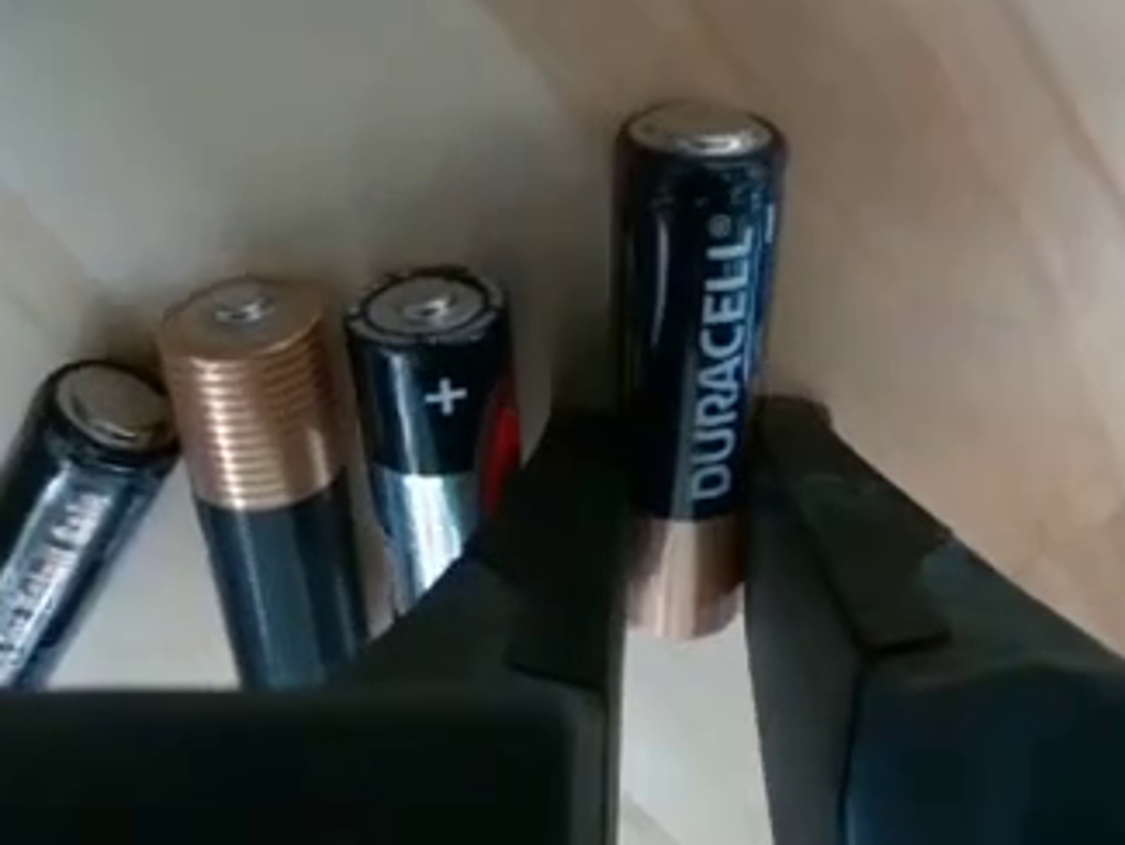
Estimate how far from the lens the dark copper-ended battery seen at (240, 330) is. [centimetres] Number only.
9
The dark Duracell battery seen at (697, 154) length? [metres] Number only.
0.04
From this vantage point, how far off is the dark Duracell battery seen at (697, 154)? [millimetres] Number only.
81
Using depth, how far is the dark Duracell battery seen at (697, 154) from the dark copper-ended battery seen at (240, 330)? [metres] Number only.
0.04
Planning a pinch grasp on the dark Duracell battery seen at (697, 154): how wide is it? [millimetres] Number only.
11
